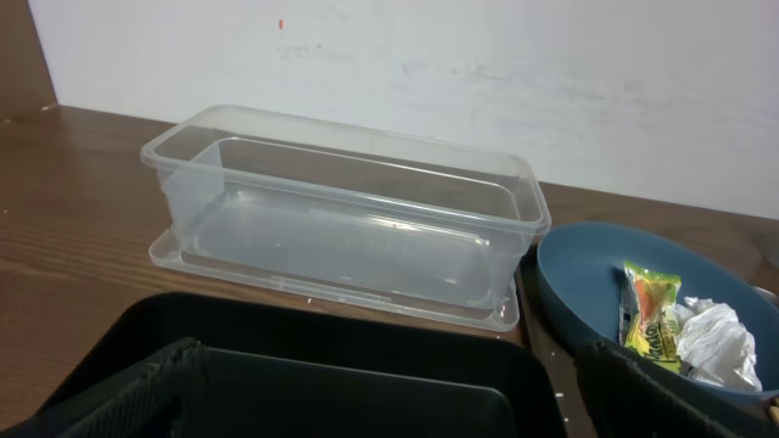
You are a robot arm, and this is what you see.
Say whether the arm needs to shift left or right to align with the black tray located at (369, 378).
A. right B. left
B.
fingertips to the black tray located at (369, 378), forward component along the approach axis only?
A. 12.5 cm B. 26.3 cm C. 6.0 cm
A.
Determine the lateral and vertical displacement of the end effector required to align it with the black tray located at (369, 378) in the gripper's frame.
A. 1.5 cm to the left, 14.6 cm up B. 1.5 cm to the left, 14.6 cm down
B.
